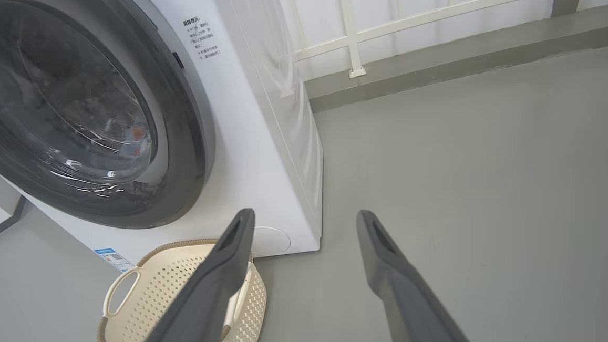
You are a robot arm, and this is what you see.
point-to-point distance the white railing at 350,33–point 325,287 (inches) ... 36
measured depth of the white railing at 350,33 (inches) ... 39
extra depth of point 461,174 over point 526,221 (inches) ... 6
point-to-point distance point 121,32–point 473,21 (inches) ... 49
point 526,221 → point 117,145 length (inches) ... 30
point 534,189 depth from viewpoint (inches) ... 20
point 117,145 camera distance (inches) ... 19
sensor-to-point 121,32 distance (inches) ... 10
